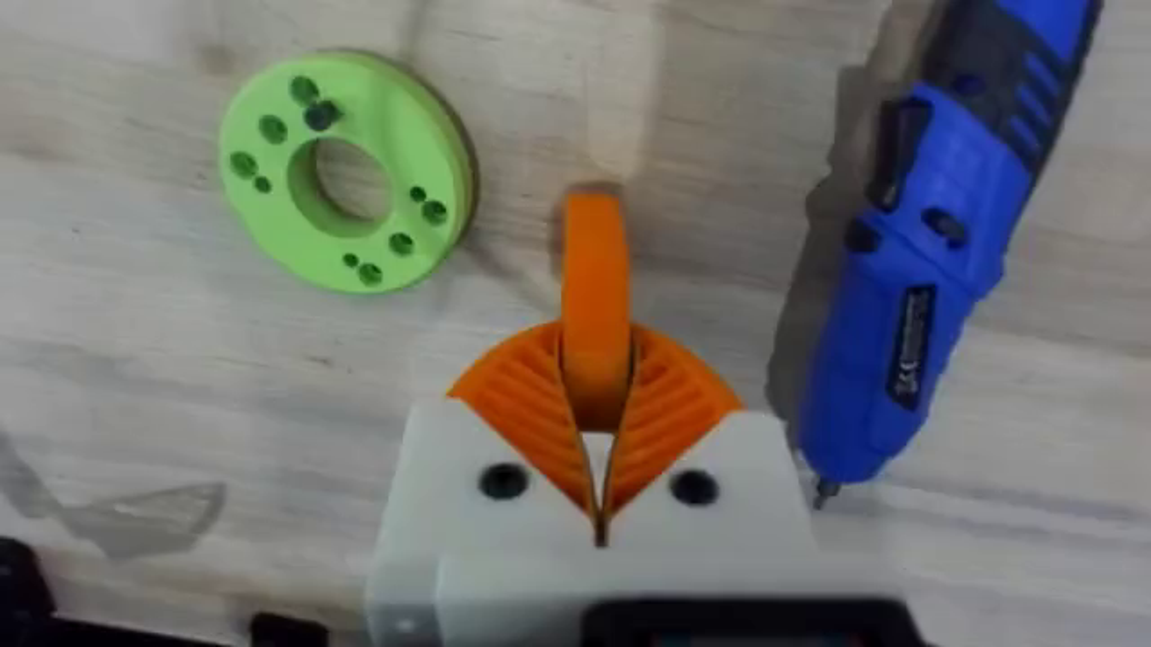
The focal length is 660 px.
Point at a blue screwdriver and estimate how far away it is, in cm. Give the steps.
Location: (968, 133)
Endpoints: (859, 214), (1003, 271)
Apparent size = √((1003 − 859)² + (271 − 214)²) = 155 px
Real size ≈ 5.0 cm
Depth = focal length × real size / apparent size = 660 × 5.0 / 155 = 21.3 cm
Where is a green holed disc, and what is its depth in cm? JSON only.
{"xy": [333, 96], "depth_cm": 22.0}
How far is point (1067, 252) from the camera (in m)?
0.250
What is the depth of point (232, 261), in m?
0.277
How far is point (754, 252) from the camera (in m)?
0.259
